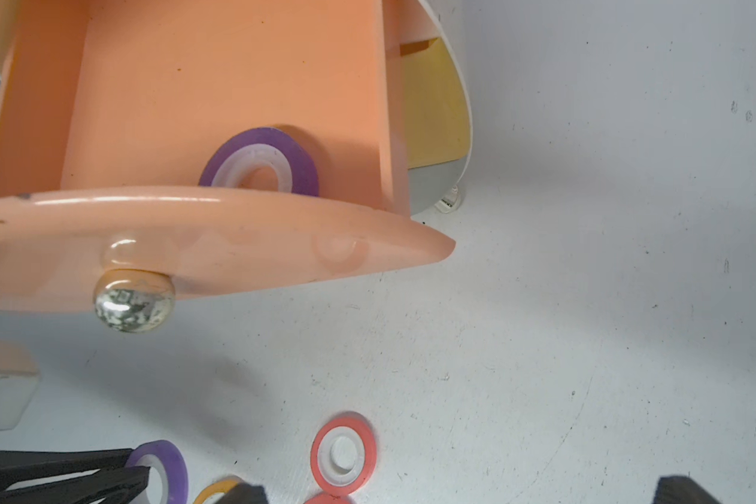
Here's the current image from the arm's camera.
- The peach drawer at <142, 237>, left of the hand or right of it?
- left
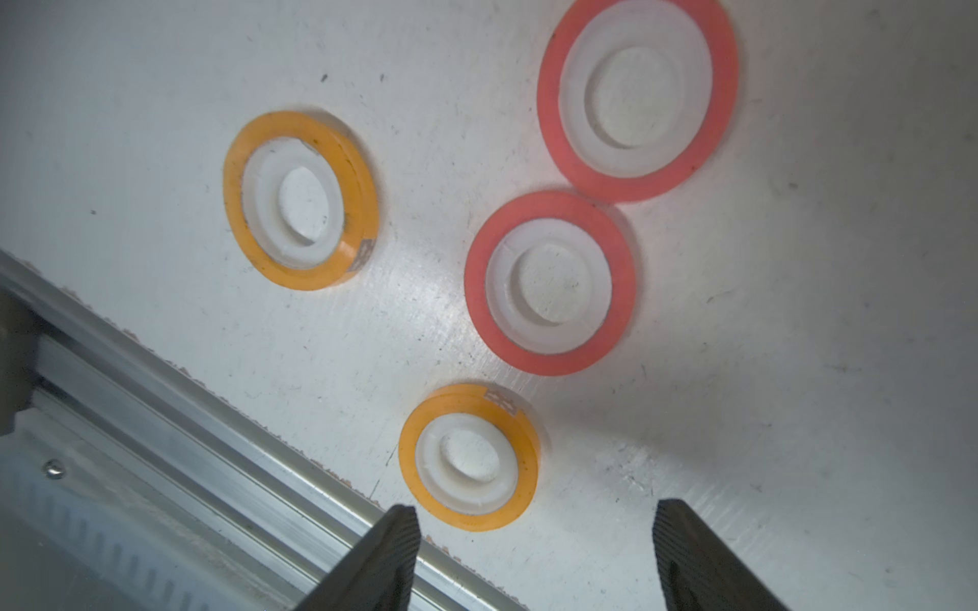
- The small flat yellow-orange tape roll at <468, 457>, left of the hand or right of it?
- left
